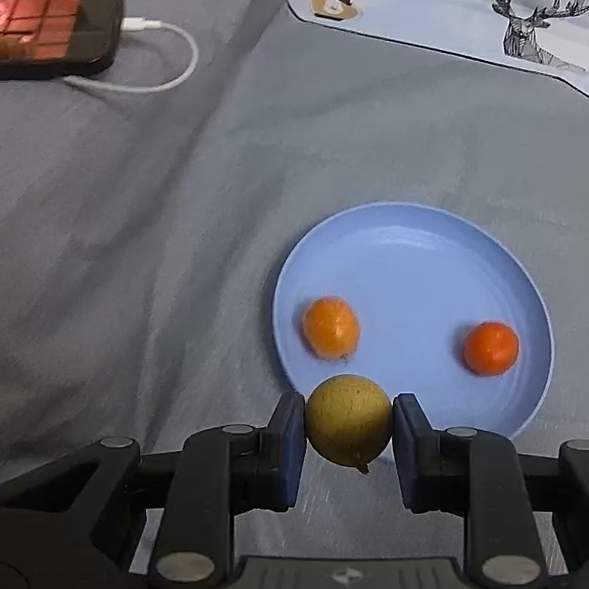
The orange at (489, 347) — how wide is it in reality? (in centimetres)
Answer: 3.9 centimetres.
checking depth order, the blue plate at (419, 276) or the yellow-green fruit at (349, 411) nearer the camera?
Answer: The yellow-green fruit.
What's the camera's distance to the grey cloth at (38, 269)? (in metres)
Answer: 0.226 metres.
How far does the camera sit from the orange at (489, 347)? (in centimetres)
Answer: 35.5 centimetres.
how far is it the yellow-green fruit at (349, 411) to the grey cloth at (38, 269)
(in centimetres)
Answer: 17.7 centimetres.
